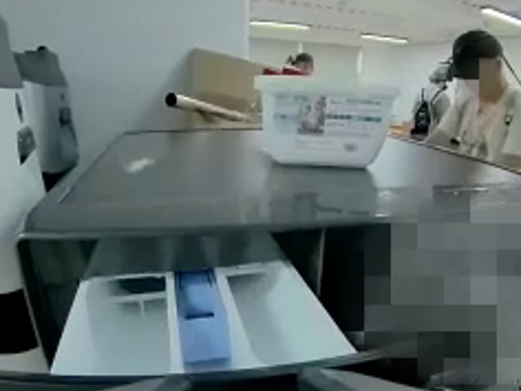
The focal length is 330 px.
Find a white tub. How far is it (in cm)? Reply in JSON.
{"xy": [327, 122], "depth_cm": 35.7}
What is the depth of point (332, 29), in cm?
469.1
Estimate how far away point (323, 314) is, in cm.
20.9
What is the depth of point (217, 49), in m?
1.511
